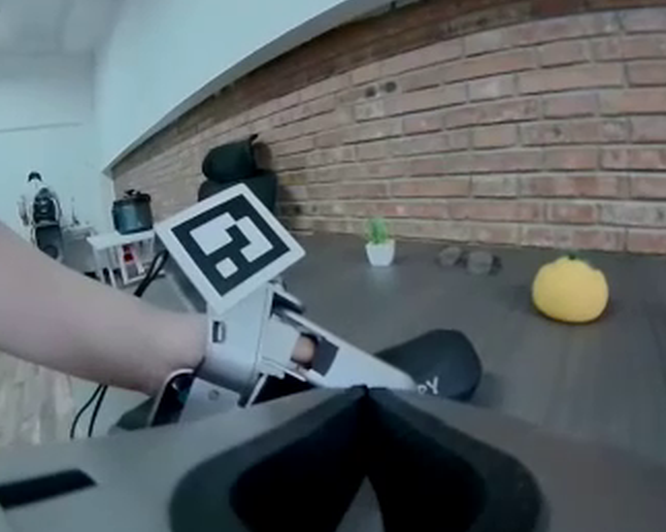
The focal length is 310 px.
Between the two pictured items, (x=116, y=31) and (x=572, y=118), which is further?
(x=116, y=31)

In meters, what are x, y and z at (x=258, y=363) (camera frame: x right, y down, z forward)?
(-0.041, 0.054, 0.170)

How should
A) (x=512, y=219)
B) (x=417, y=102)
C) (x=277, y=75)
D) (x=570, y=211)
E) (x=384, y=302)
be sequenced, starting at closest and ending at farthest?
(x=384, y=302)
(x=570, y=211)
(x=512, y=219)
(x=417, y=102)
(x=277, y=75)

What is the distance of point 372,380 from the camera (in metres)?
0.184

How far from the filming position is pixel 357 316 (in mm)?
454

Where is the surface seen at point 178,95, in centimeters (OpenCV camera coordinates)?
(-82.2, -85.4, 140.3)

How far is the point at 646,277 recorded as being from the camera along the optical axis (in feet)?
1.240

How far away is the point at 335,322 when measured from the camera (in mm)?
446

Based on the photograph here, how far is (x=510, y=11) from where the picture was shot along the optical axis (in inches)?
19.58

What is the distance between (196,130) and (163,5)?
0.825m

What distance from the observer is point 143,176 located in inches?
100.64

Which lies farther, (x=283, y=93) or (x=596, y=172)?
(x=283, y=93)

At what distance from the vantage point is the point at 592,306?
0.303 meters

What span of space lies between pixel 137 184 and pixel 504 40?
3210mm

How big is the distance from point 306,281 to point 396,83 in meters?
0.590

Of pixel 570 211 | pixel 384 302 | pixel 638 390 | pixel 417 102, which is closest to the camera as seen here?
pixel 638 390

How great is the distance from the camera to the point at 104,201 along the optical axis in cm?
373.3

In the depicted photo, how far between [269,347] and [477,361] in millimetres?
174

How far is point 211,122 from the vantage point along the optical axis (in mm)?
1481

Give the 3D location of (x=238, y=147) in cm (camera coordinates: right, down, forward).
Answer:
(-37.6, -45.3, 114.1)

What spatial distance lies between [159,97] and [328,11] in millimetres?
1402

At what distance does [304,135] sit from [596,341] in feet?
3.389

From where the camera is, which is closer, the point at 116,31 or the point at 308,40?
the point at 308,40
